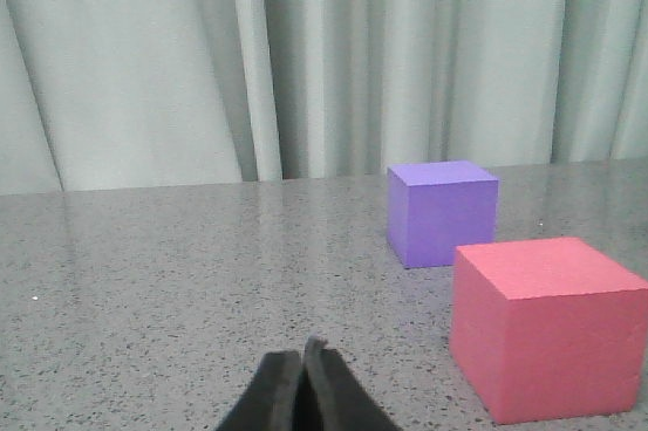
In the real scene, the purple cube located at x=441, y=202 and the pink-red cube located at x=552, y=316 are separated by 167 millimeters, point to point.
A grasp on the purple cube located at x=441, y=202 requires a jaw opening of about 77 millimeters.
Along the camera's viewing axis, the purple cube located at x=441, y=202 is 380 millimeters out.
